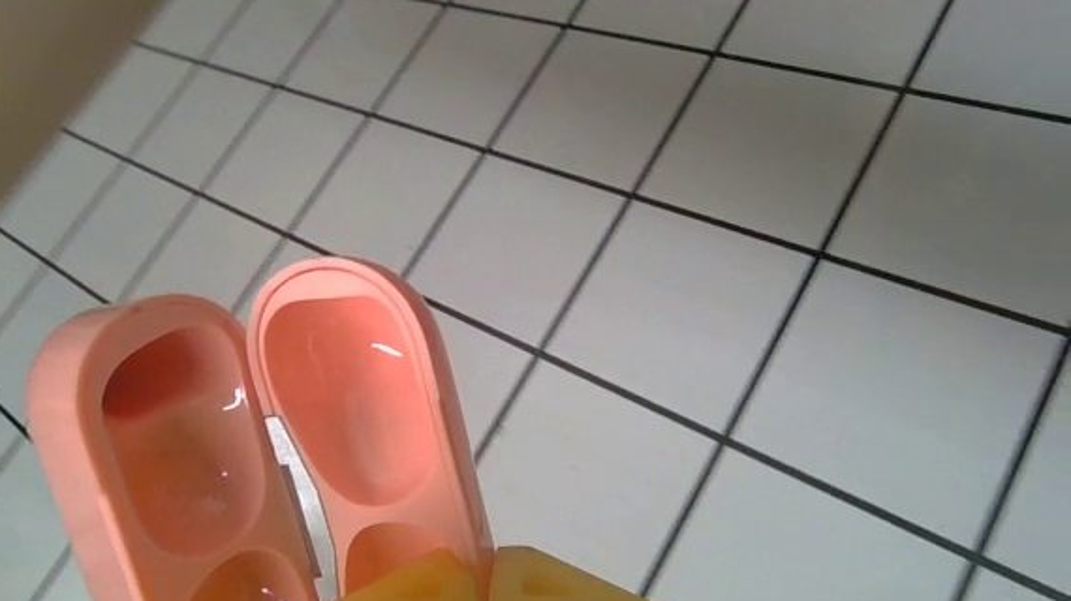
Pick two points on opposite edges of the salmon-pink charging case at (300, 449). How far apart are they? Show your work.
Physical span ≈ 4.5 cm
Edges: (71, 532), (454, 394)
Span in pixels = √((454 − 71)² + (532 − 394)²) = 407 px
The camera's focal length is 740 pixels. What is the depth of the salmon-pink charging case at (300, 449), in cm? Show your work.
Distance = focal length × physical span / span in pixels = 740 × 4.5 / 407 = 8.2 cm
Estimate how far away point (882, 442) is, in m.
0.30
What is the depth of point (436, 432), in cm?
8.0
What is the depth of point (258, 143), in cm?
53.5
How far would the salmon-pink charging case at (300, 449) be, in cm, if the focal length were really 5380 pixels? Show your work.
Distance = focal length × physical span / span in pixels = 5380 × 4.5 / 407 = 59.5 cm
